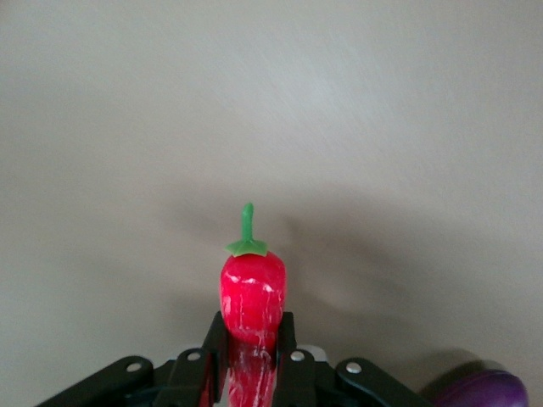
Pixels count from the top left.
distance from camera to the point at (173, 97) (mm):
205
shallower of the red chili pepper at (252, 289) and the point at (303, 293):
red chili pepper at (252, 289)
the point at (294, 374)/the point at (86, 352) closer to camera:
point at (294, 374)
range the point at (117, 185) to the red chili pepper at (252, 289) (mm):
137
true distance the point at (173, 97) to the point at (86, 352) (mm):
197
the point at (117, 185) camera depth (mm):
220
camera depth of the point at (155, 233) (mm):
221
